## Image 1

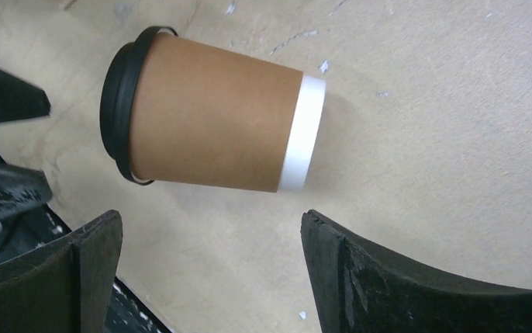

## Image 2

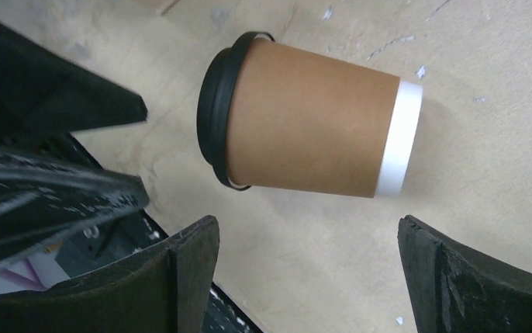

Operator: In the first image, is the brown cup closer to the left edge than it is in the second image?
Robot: yes
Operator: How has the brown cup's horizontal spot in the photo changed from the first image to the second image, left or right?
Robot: right
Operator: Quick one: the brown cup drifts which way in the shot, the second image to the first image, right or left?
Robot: left
